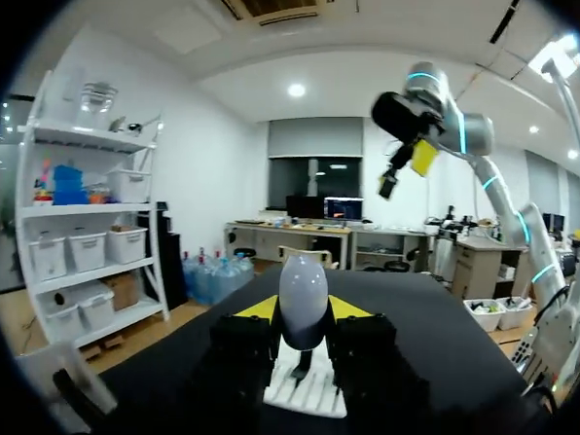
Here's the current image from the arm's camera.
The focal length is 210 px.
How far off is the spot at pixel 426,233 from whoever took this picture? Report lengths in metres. The photo places the spot at pixel 426,233 at a depth of 2.1 metres.
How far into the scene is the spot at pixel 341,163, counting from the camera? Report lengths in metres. The spot at pixel 341,163 lies at roughly 3.0 metres from the camera.
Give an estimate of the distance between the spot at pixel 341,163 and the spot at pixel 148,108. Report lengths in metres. Measured point to point, the spot at pixel 341,163 and the spot at pixel 148,108 are 2.7 metres apart.
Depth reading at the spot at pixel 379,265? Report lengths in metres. Along the camera's viewing axis, the spot at pixel 379,265 is 2.5 metres out.
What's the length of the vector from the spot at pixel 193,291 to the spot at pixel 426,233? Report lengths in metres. The Euclidean distance from the spot at pixel 193,291 to the spot at pixel 426,233 measures 2.7 metres.
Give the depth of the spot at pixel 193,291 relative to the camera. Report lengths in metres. Measured from the camera, the spot at pixel 193,291 is 1.8 metres away.
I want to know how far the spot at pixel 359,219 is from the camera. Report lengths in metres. The spot at pixel 359,219 is at a depth of 2.6 metres.
